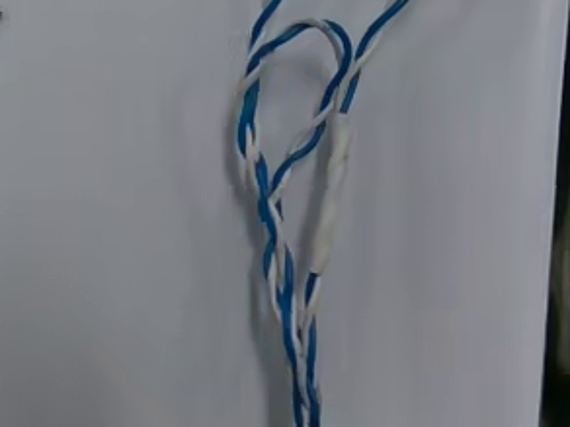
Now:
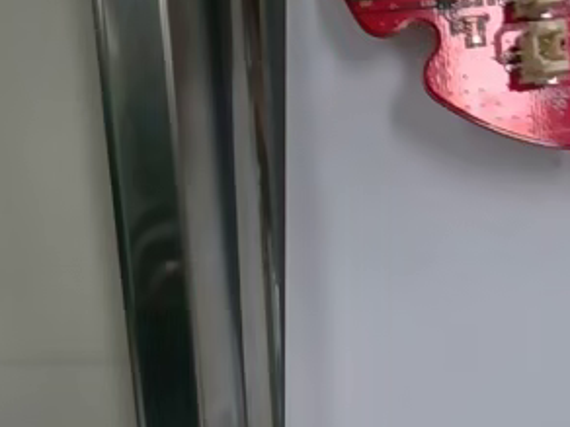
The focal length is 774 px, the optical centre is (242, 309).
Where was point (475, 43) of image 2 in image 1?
out of view
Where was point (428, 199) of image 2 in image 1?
out of view
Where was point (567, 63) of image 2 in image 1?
out of view
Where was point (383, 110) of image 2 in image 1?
out of view
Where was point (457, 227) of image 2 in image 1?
out of view
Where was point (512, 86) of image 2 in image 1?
out of view
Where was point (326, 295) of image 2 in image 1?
out of view
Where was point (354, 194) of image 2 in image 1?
out of view
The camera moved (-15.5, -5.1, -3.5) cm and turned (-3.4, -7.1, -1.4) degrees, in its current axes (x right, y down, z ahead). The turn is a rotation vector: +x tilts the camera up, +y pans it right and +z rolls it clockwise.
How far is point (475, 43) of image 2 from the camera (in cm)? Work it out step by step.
Same point in image 1: out of view, so can't triangulate
Depth by eye ~ 12.5 cm
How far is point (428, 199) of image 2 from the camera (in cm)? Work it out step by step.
Same point in image 1: out of view, so can't triangulate
Depth by eye ~ 14.4 cm
